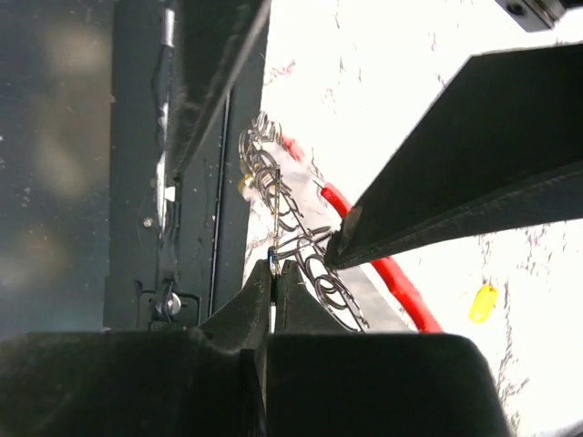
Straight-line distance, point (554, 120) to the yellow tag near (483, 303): 40.5 centimetres.
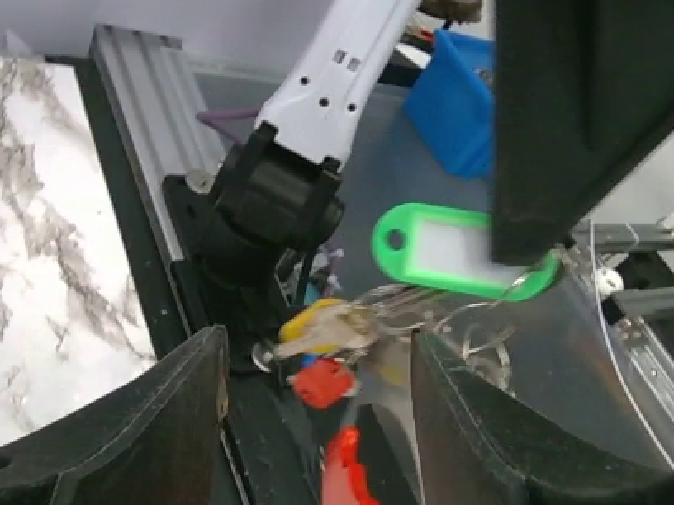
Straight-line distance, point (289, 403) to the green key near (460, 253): 33.8 centimetres.
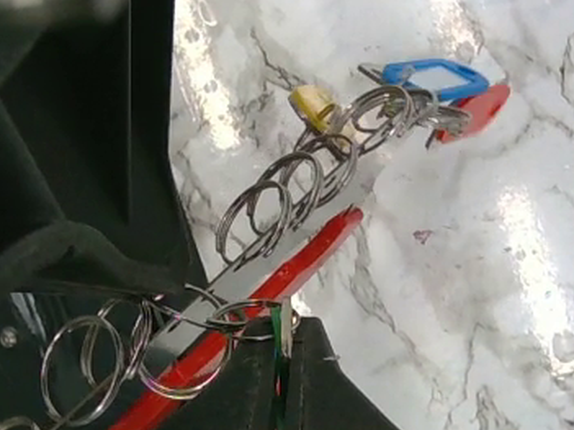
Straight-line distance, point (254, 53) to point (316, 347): 21.8 centimetres.
